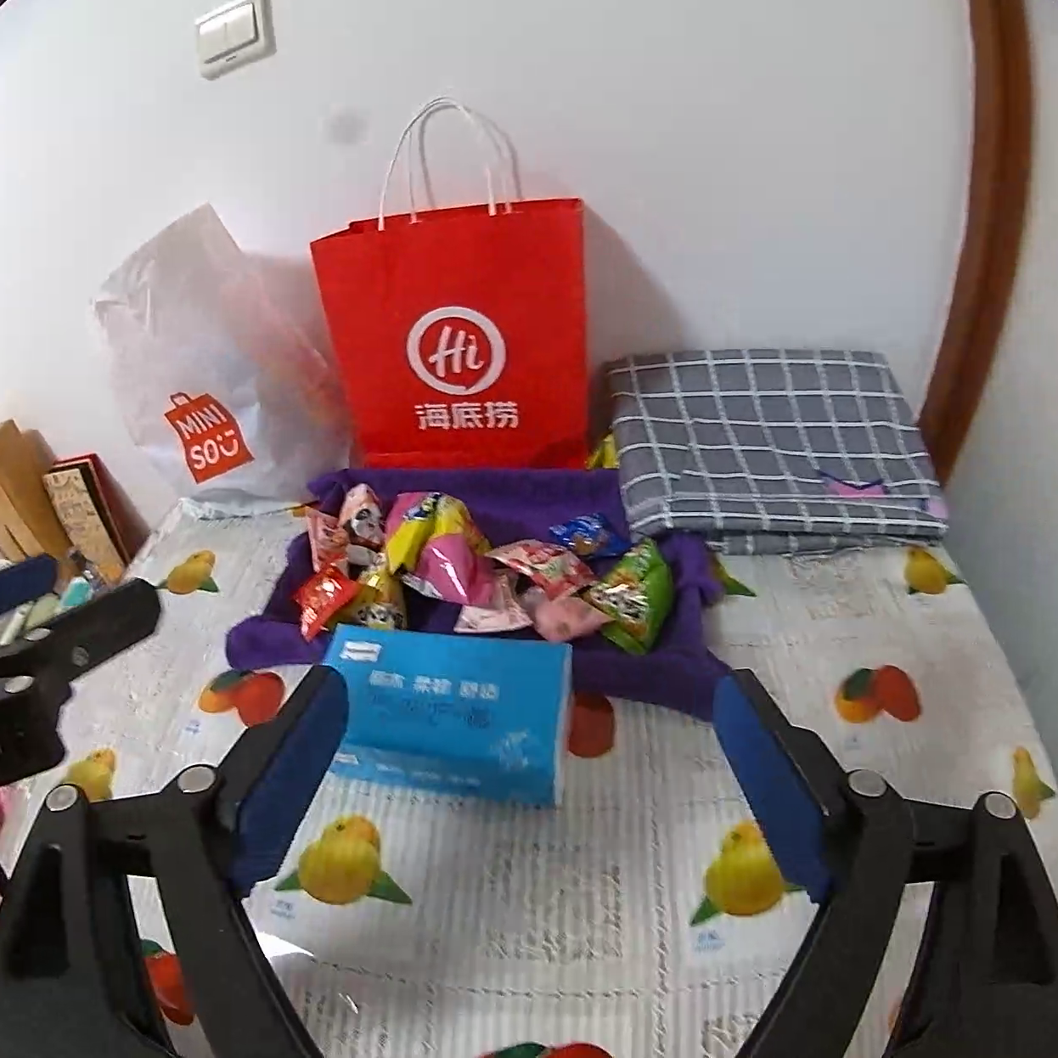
[request] When the blue tissue pack is moved to the grey checked cloth located at (755,450), is the motion up or down in the image? Format: JSON
[reply] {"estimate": "up"}
[request] Which direction, right or left, gets the blue tissue pack over to the grey checked cloth located at (755,450)? Format: JSON
[reply] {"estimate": "right"}
[request] The grey checked cloth located at (755,450) doesn't move. Which way, right or left, does the red paper bag located at (458,316) need to travel in the image to reach it? Format: JSON
[reply] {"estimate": "right"}
[request] For the blue packet located at (589,534) to reach the blue tissue pack, which depth direction relative to the camera is needed: farther or closer? Format: JSON
[reply] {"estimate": "closer"}
[request] To get the grey checked cloth located at (755,450) over to the blue packet located at (589,534), would it have to go right or left in the image? Format: JSON
[reply] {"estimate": "left"}
